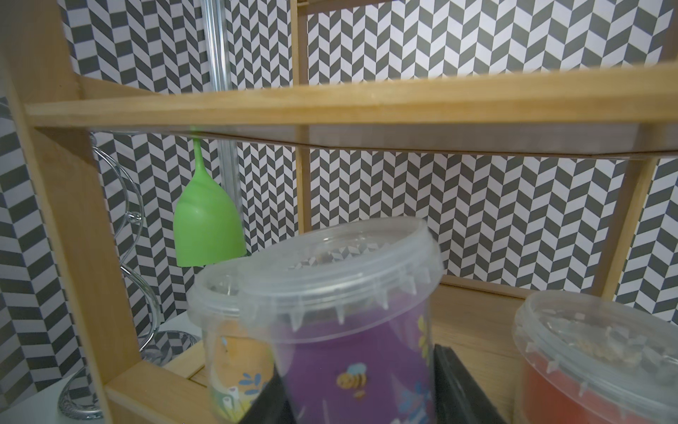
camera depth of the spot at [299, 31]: 26.2 centimetres
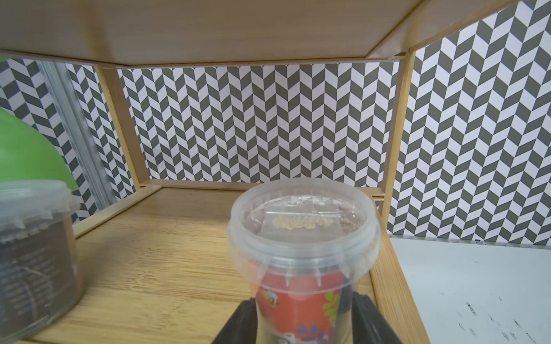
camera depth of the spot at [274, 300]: 7.6 centimetres
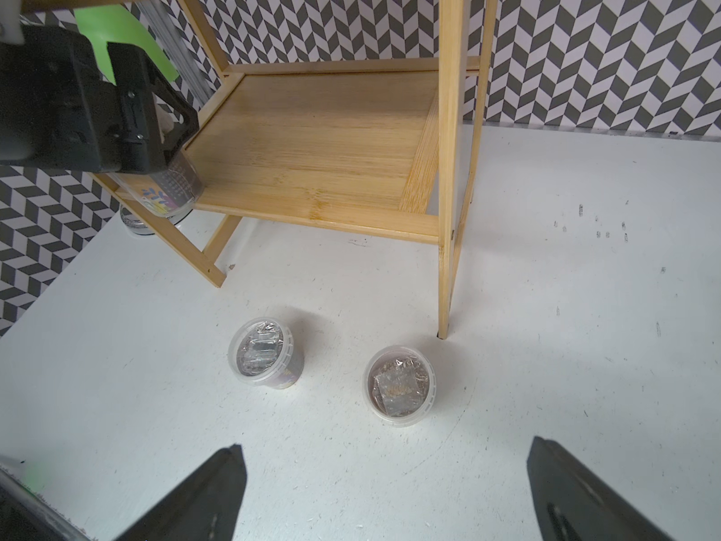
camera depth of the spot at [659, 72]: 42.7 centimetres
